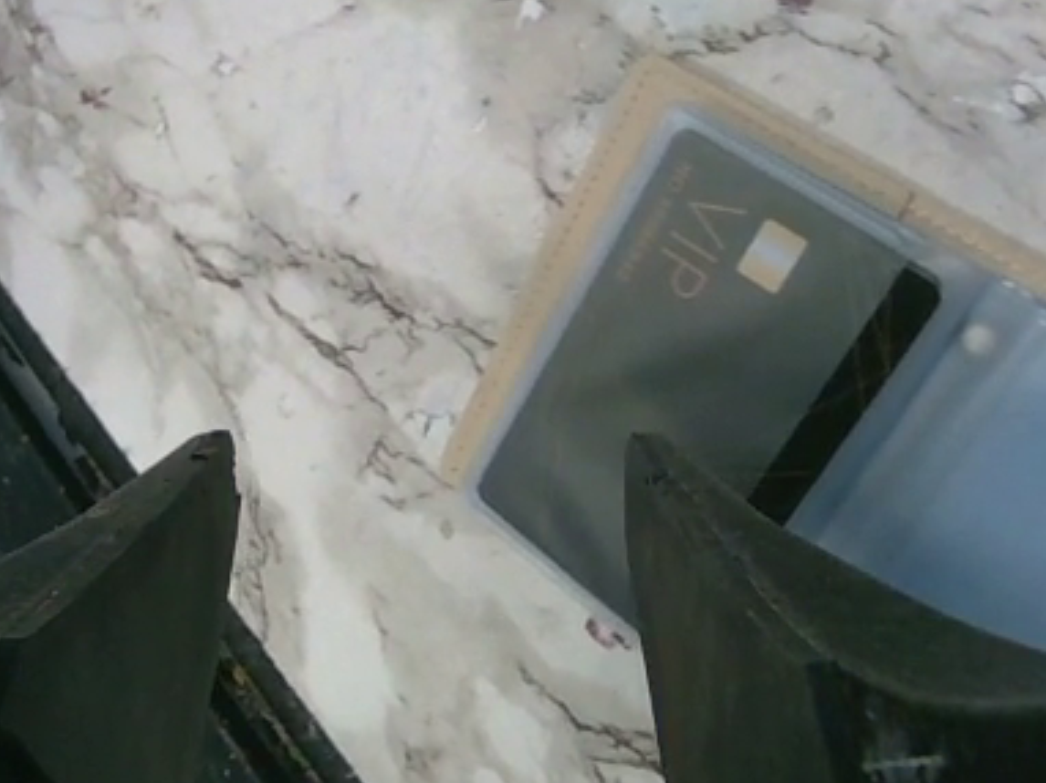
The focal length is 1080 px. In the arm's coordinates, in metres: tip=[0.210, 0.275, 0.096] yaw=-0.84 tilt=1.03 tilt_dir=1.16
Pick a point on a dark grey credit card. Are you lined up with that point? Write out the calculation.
Dark grey credit card: at (743, 321)
Where the gripper would land if lowered straight down: (674, 418)
Offset right in the picture ≈ 0.021 m
Offset up in the picture ≈ 0.019 m
Picture right, in the arm's axes = (cos(yaw), sin(yaw)) = (cos(-0.84), sin(-0.84)) = (0.667, -0.745)
Picture up, in the arm's axes = (-sin(yaw), cos(yaw)) = (0.745, 0.667)
Move = offset right × picture right + offset up × picture up = 0.021 × (0.667, -0.745) + 0.019 × (0.745, 0.667) = (0.028, -0.003) m
Goal = tip + move = (0.210, 0.275) + (0.028, -0.003) = (0.238, 0.272) m
Distance to move = √(0.028² + (-0.003)²) = 0.028 m
Lined up (within 0.02 m)? 0.028 ≥ 0.02, so no
